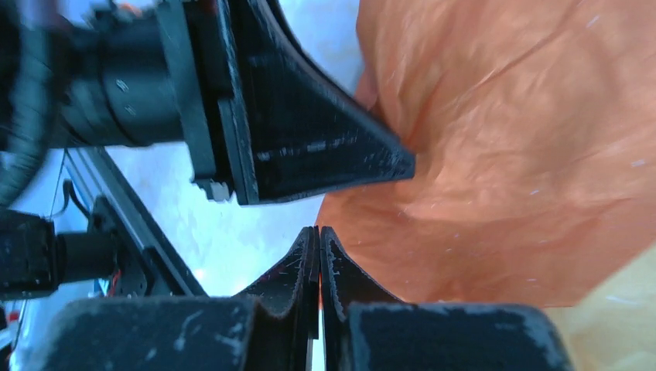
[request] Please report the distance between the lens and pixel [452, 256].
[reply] 168 mm
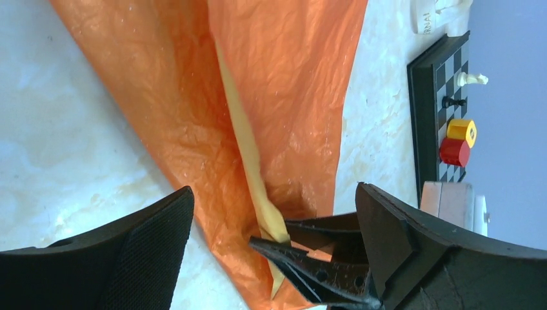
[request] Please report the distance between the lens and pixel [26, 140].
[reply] 156 mm
